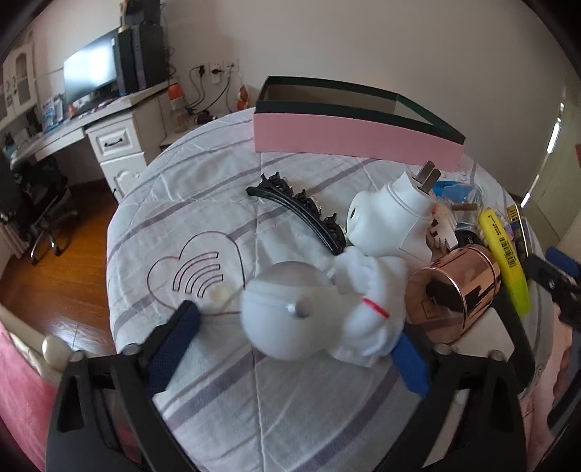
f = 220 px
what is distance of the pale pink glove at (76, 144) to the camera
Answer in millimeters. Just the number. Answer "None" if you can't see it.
None
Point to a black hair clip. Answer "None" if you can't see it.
(298, 211)
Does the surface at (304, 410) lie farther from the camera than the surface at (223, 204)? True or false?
False.
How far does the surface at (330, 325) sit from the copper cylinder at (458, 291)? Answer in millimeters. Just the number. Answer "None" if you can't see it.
64
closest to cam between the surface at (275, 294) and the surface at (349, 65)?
surface at (275, 294)
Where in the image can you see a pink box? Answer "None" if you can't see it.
(356, 138)
